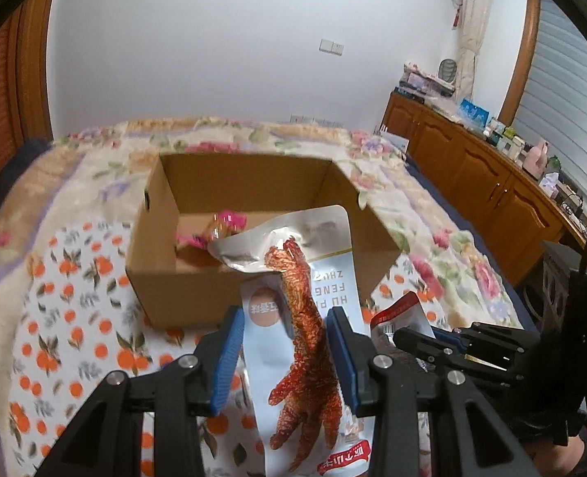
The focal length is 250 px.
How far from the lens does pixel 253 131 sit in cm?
84.4

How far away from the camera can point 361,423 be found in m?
0.116

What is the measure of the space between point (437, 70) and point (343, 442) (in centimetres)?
247.0

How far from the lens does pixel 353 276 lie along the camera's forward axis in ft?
0.435

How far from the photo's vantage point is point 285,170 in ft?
1.437

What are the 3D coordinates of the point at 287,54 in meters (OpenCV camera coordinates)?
(-0.028, -1.218, 1.342)

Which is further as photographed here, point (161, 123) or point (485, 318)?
point (161, 123)

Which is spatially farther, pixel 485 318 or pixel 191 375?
pixel 485 318

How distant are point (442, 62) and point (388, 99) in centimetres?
68.8

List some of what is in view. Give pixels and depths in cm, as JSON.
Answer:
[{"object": "cardboard box", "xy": [191, 297], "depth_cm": 23.4}]

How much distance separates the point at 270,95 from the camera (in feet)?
5.032

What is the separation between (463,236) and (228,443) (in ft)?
2.495

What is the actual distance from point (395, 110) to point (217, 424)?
210.7cm

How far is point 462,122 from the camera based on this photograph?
1.161 meters

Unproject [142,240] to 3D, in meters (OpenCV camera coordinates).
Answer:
(-0.163, 0.001, 0.238)

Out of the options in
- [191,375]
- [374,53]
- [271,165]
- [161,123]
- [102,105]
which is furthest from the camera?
[374,53]

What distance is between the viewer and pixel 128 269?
18.9cm

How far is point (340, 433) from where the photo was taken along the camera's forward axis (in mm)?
108
